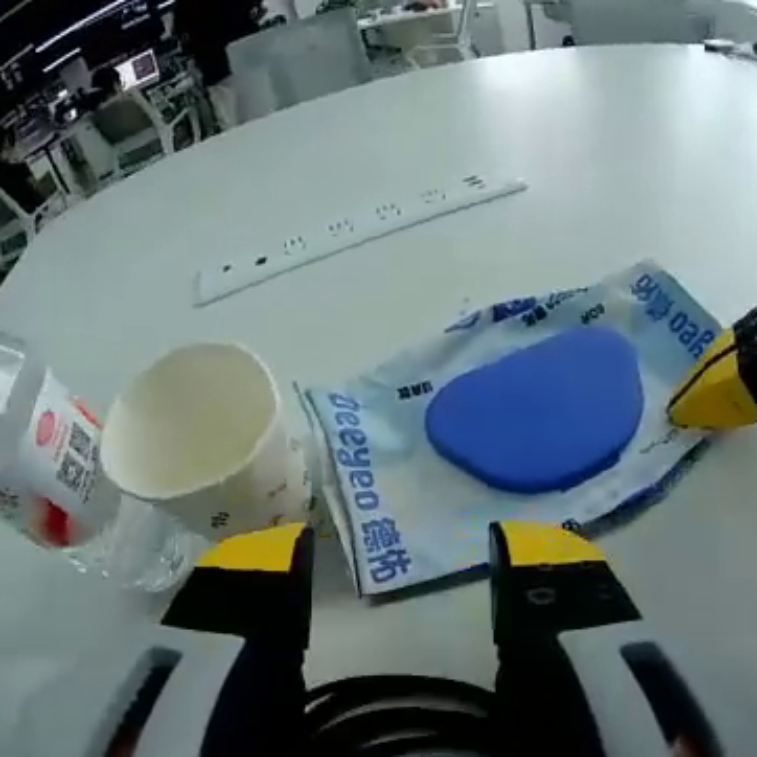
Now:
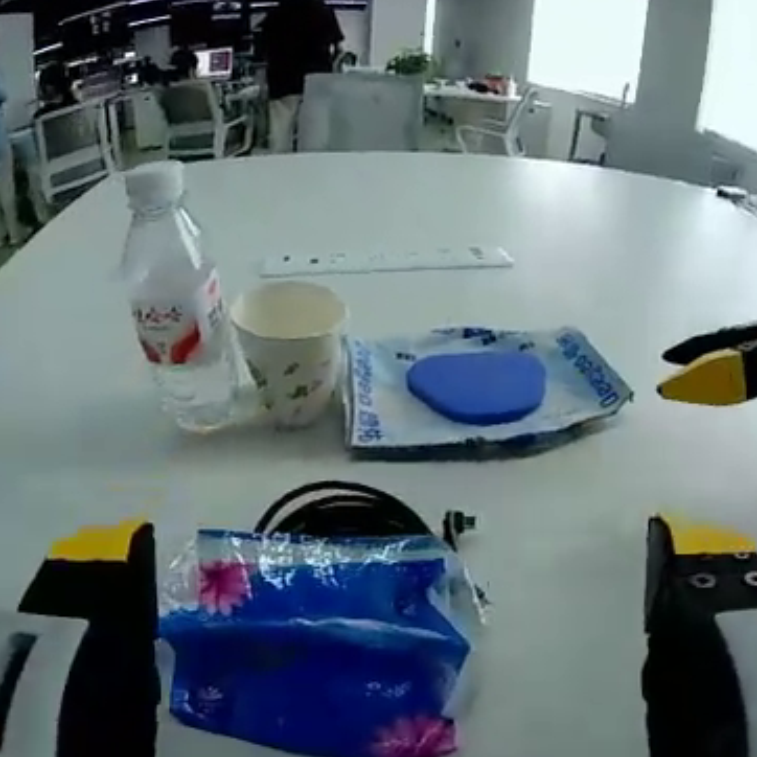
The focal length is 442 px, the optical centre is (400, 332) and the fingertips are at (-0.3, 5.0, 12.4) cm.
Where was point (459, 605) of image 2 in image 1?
out of view
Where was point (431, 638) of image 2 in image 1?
out of view
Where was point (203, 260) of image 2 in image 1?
[12, 396]
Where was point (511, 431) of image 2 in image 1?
[612, 493]
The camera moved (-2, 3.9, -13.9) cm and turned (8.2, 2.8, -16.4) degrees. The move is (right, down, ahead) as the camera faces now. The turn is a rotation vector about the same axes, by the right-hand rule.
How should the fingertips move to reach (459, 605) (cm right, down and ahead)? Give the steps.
Same point in image 1: out of view, so can't triangulate
Estimated depth ≈ 15.7 cm
Right of the camera ≈ 2.4 cm
Down from the camera ≈ 11.3 cm
From the fingertips = (right, down, depth) - fingertips = (2.4, 11.3, 15.7) - (-0.3, 5.0, 12.4) = (2.7, 6.3, 3.3) cm
Would the fingertips close on that exact spot? no
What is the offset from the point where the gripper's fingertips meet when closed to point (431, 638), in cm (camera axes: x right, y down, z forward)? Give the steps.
Same point in image 1: out of view, so can't triangulate
Estimated depth ≈ 14.0 cm
Right of the camera ≈ 1.2 cm
Down from the camera ≈ 11.8 cm
From the fingertips = (right, down, depth) - fingertips = (1.2, 11.8, 14.0) - (-0.3, 5.0, 12.4) = (1.5, 6.8, 1.6) cm
Would the fingertips close on that exact spot? no
